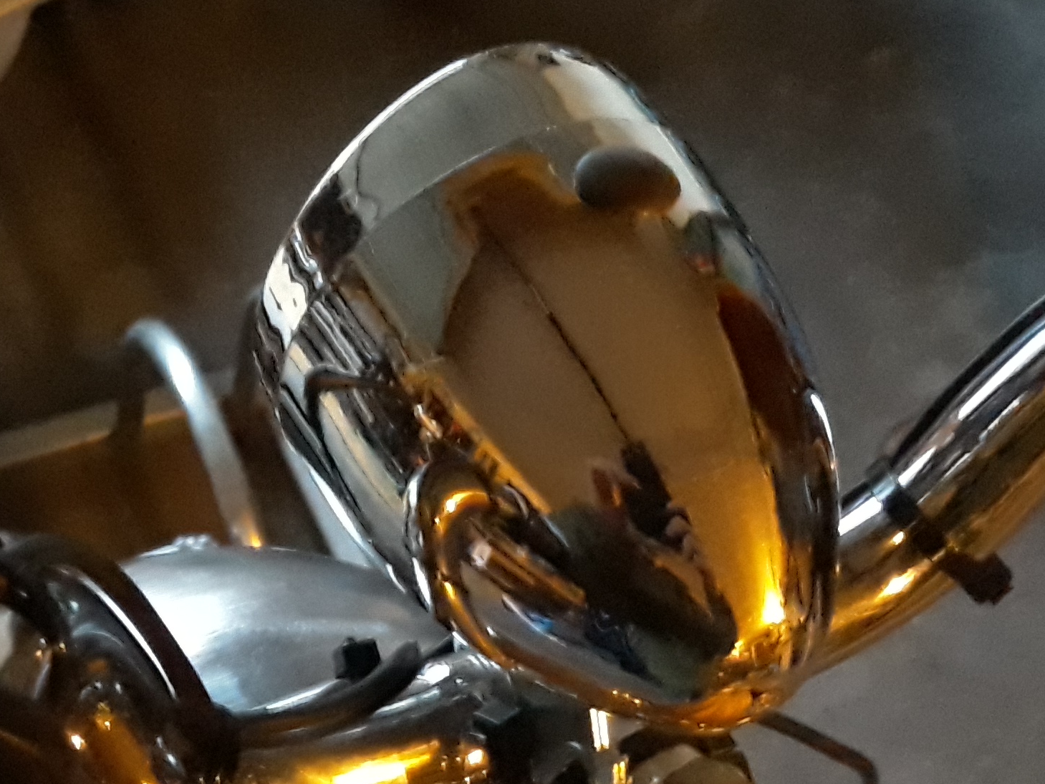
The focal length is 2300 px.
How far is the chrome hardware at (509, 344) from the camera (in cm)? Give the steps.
Edges: (369, 122), (795, 686)
Physical size ≈ 13.5 cm
Size in the image = sqrt((795 - 369)^2 + (686 - 122)^2) = 707 px
Depth = focal length * physical size / size in the image = 2300 * 13.5 / 707 = 43.9 cm
